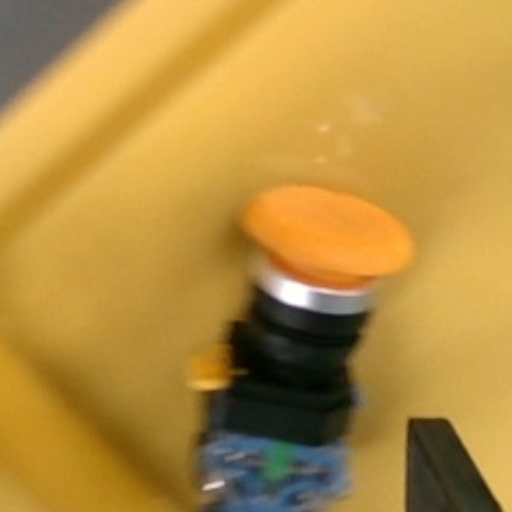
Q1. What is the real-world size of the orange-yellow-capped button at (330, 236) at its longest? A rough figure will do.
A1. 40mm

